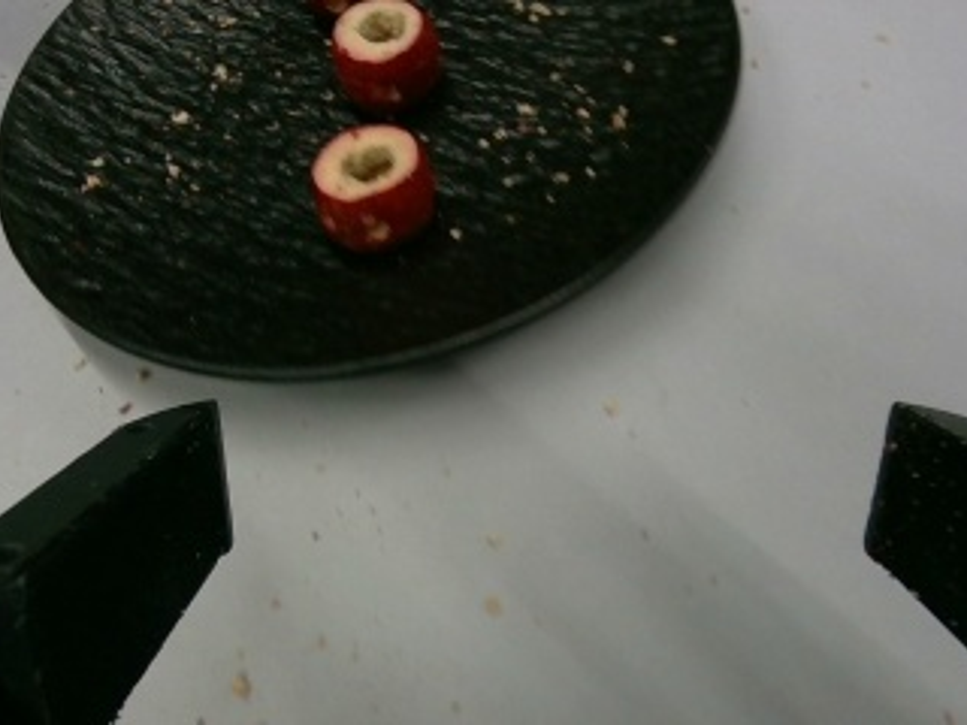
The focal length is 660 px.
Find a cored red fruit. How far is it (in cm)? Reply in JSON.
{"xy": [373, 173], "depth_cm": 15.6}
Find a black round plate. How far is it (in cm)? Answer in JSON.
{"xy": [176, 110], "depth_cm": 20.0}
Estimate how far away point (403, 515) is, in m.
0.145
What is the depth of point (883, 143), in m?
0.177
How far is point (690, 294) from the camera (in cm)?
16.2
